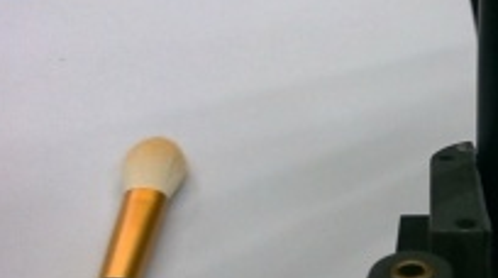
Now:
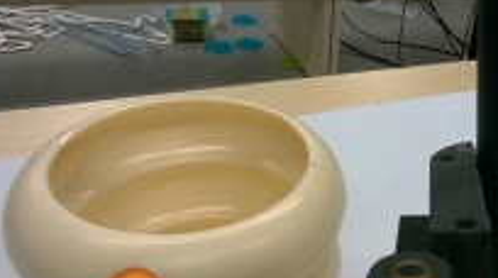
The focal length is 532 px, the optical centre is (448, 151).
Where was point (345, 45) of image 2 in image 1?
out of view
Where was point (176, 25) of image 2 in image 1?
out of view
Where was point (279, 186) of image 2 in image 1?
out of view
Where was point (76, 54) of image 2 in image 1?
out of view
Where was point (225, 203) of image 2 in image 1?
out of view
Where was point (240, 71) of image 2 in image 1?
out of view
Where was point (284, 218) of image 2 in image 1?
out of view
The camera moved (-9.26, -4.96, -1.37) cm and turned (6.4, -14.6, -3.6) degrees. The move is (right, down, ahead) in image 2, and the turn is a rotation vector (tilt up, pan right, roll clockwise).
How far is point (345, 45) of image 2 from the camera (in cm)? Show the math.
Match in image 1: out of view, so can't triangulate
Depth ≈ 211.3 cm
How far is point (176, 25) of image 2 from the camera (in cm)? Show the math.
Match in image 1: out of view, so can't triangulate
Depth ≈ 197.9 cm
